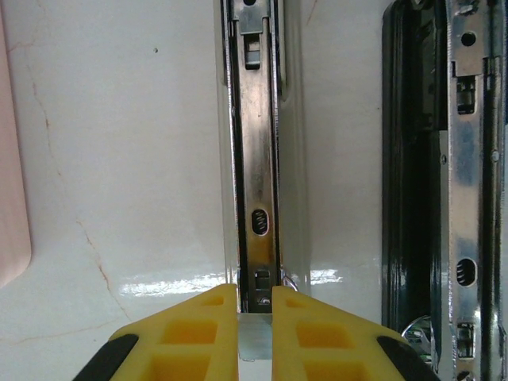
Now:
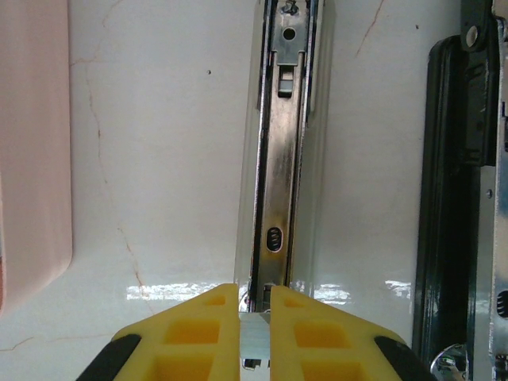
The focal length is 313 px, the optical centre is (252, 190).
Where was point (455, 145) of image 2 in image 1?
[411, 112]
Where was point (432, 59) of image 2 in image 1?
[386, 23]
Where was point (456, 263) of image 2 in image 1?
[420, 234]
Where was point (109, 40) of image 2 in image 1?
[47, 20]
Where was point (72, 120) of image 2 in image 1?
[17, 110]
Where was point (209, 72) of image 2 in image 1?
[155, 50]
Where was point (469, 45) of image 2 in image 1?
[417, 3]
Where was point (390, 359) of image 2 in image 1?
on the gripper
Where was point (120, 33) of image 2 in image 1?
[57, 13]
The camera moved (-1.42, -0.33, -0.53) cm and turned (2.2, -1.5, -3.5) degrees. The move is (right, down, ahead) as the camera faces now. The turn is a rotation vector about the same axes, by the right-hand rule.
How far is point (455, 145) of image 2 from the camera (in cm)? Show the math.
In image 1: (411, 112)
Lens distortion: small
Corrected for the turn = (411, 112) rotated by (-2.2, 1.5, 3.5) degrees = (424, 134)
Disparity in x = 424 - 455 = -31 px
Pixels from centre = 424 - 252 = 172 px
Depth = (focal length * move right - pixels from centre * move ahead) / disparity = (313 * (-1.42) - 172 * (-0.53)) / (-31) = (-444.46 - (-91.16)) / (-31) = -353.3 / (-31) = 11.4 cm
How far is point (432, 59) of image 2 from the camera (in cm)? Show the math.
In image 1: (386, 23)
Lens distortion: small
Corrected for the turn = (386, 23) rotated by (-2.2, 1.5, 3.5) degrees = (403, 45)
Disparity in x = 403 - 432 = -29 px
Pixels from centre = 403 - 252 = 151 px
Depth = (focal length * move right - pixels from centre * move ahead) / disparity = (313 * (-1.42) - 151 * (-0.53)) / (-29) = (-444.46 - (-80.03)) / (-29) = -364.43 / (-29) = 12.6 cm
